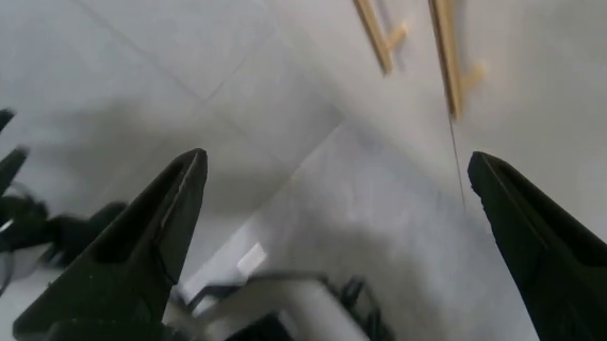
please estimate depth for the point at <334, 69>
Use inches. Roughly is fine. Maybe 23 in.
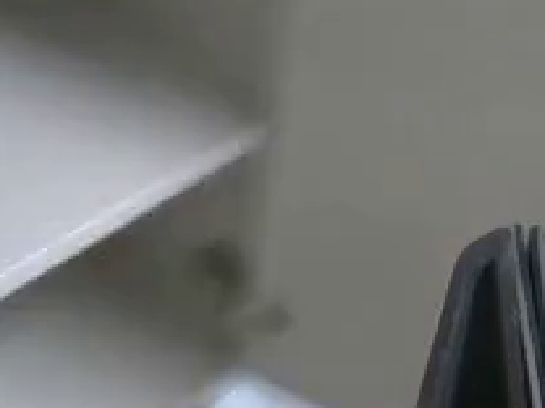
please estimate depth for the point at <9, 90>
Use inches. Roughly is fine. Maybe 23 in.
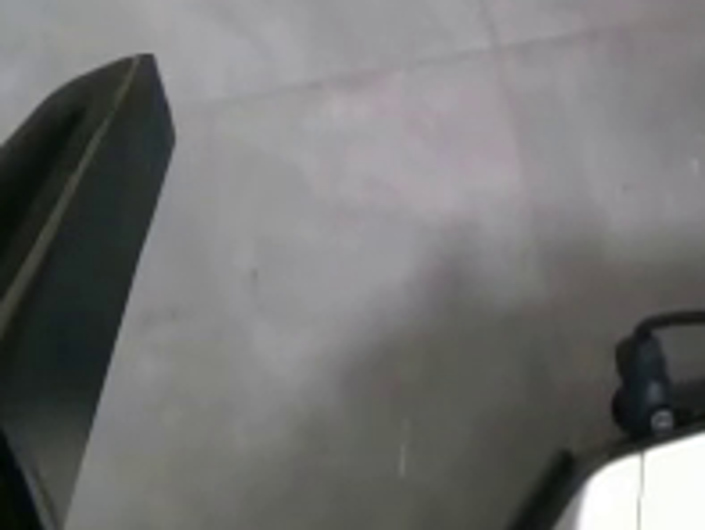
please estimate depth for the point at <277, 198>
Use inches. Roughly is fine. Maybe 32 in.
